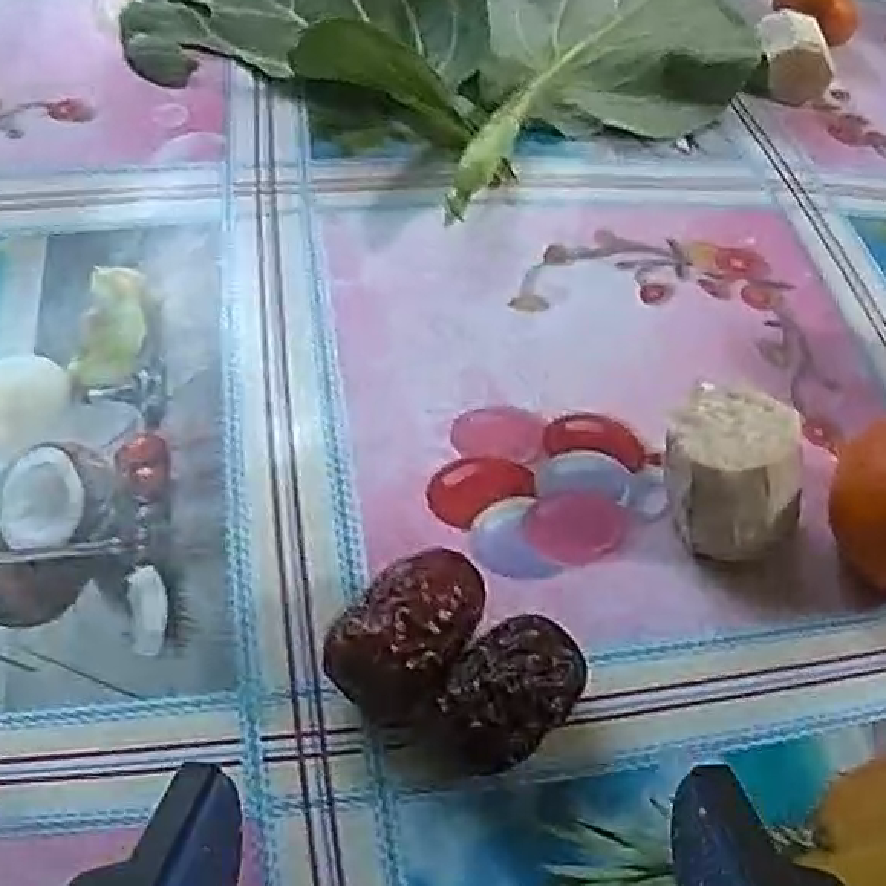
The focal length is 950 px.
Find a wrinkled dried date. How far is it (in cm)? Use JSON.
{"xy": [394, 646], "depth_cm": 13.8}
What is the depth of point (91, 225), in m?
0.203
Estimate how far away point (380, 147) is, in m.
0.230
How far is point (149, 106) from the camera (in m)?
0.222
